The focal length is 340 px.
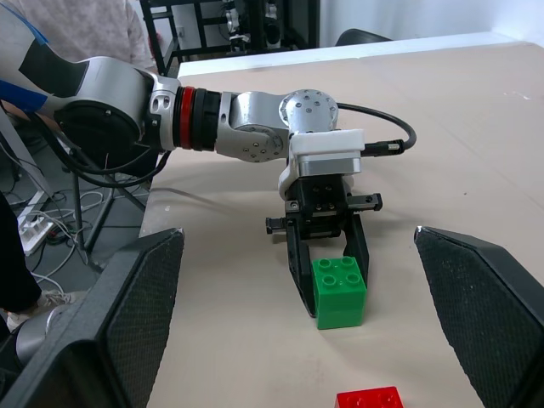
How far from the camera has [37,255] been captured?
135.9 centimetres

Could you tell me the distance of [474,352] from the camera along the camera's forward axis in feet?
0.241

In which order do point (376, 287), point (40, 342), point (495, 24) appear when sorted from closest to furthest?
point (376, 287)
point (40, 342)
point (495, 24)

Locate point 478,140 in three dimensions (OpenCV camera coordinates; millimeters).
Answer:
(261, -79, 412)

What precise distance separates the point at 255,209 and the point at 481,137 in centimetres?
30.5

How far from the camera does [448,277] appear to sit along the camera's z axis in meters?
0.083

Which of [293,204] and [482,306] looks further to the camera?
[293,204]

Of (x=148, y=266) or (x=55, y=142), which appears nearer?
(x=148, y=266)

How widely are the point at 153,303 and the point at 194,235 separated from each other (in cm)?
24.6

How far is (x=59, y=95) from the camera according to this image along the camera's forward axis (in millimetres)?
252

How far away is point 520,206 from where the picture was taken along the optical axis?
31.3 centimetres

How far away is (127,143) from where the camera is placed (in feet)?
0.927

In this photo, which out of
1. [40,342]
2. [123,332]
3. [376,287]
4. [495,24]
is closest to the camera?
[123,332]

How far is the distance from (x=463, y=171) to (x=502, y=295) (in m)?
0.347

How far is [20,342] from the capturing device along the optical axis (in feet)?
1.174

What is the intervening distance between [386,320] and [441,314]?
0.160 meters

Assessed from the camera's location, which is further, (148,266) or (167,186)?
(167,186)

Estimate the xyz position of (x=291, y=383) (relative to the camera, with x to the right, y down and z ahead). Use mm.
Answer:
(15, 110, 205)

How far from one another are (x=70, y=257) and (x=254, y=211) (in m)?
1.281

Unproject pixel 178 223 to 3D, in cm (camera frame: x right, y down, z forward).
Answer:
(-8.8, 2.0, 33.2)

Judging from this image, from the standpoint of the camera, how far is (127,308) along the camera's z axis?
0.064 meters

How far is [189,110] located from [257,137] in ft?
0.207

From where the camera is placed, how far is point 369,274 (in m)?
0.265
